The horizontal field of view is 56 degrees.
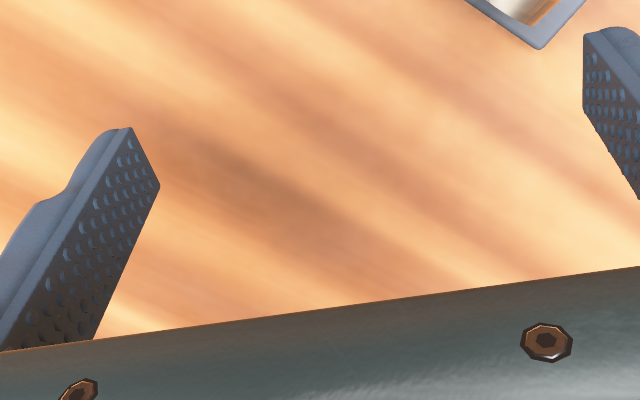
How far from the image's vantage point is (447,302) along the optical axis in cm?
6.5

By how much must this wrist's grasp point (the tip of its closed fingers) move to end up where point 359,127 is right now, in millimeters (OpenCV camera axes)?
(6, -4, 57)

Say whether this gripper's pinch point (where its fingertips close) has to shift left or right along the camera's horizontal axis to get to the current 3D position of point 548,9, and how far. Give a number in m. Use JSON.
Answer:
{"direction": "right", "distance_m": 0.047}

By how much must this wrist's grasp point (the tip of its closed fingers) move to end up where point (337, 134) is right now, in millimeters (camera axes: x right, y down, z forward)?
(-1, -2, 59)

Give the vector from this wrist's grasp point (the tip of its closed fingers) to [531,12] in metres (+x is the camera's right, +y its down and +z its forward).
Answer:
(0.042, -0.023, -0.010)

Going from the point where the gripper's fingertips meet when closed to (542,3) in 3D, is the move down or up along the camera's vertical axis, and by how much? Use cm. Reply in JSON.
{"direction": "up", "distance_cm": 2.5}

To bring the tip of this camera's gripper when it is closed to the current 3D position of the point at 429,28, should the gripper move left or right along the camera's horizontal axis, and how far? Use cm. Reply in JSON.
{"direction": "right", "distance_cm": 2.6}

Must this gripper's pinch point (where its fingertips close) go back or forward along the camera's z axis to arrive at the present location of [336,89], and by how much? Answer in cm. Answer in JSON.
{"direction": "forward", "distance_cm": 4.9}

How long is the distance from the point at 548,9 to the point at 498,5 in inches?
0.58

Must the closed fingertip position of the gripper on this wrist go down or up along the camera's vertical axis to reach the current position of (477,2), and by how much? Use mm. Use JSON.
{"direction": "up", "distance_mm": 36}

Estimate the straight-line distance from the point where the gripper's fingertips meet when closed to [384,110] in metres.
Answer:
0.055

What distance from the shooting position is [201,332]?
0.070m

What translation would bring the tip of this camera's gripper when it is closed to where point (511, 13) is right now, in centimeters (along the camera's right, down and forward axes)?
(3.7, -2.3, -1.1)

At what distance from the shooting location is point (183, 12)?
188 millimetres

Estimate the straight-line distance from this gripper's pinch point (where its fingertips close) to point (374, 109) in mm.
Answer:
54

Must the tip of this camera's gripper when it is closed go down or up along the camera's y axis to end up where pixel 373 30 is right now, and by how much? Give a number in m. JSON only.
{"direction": "up", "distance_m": 0.032}

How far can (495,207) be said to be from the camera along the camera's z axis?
0.224m

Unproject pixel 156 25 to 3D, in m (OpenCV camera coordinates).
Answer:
(-0.052, -0.056, 0.191)
